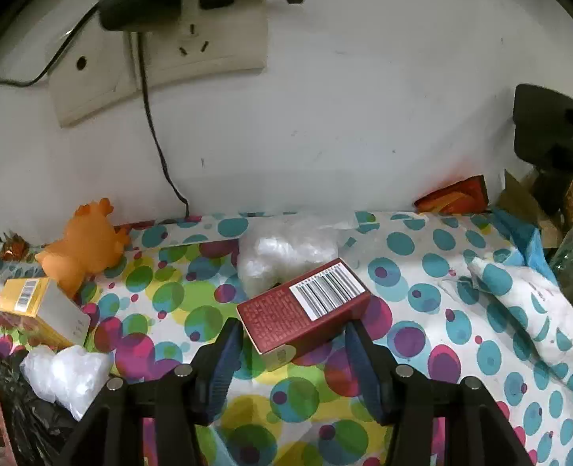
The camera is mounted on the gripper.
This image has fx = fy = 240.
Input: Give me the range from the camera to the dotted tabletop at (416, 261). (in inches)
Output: 6.3 in
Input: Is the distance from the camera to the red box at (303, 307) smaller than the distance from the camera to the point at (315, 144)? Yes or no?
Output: Yes
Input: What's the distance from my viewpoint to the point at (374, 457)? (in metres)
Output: 0.073 m
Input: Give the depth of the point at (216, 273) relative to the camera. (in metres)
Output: 0.159 m
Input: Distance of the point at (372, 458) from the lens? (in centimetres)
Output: 7.2 cm
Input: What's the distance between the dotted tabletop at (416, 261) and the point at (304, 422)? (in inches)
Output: 5.2 in
